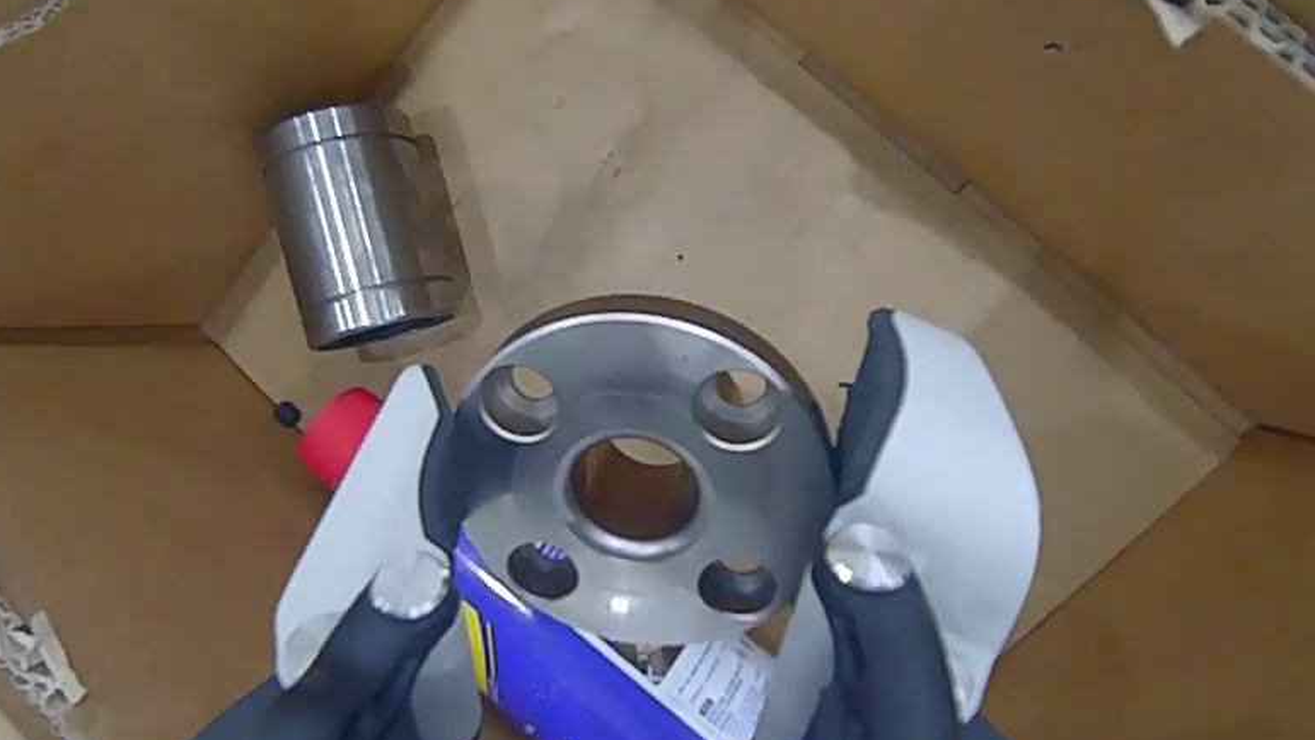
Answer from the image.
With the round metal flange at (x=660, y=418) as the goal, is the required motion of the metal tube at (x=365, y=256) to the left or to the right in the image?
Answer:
Right.
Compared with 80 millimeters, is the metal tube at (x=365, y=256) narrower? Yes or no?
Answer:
Yes.
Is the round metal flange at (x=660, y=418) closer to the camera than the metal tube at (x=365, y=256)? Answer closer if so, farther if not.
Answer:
Closer.
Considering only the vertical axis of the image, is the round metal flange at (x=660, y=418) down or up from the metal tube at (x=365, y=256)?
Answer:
Down.
